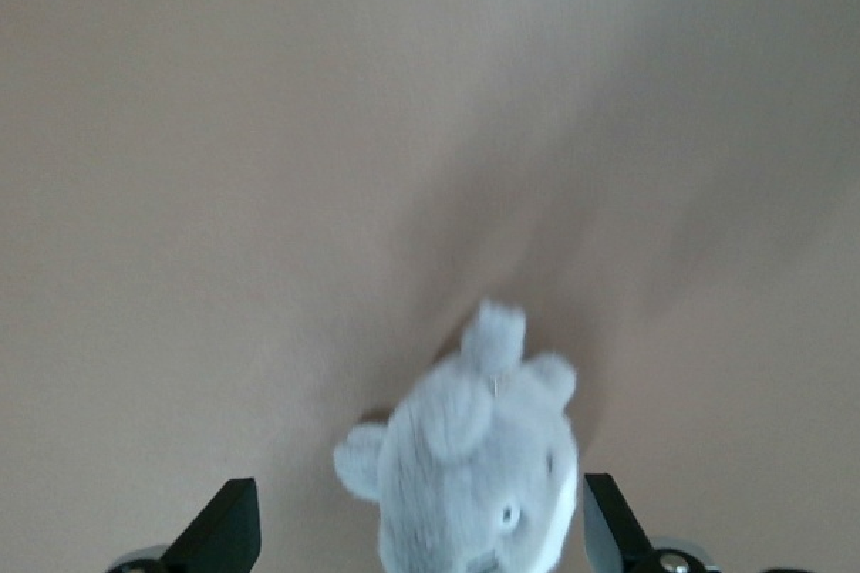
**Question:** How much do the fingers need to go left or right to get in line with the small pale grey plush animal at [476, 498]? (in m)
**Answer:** Something like 0.017 m right.

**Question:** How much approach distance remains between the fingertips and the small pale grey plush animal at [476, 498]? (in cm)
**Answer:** About 1.0 cm.

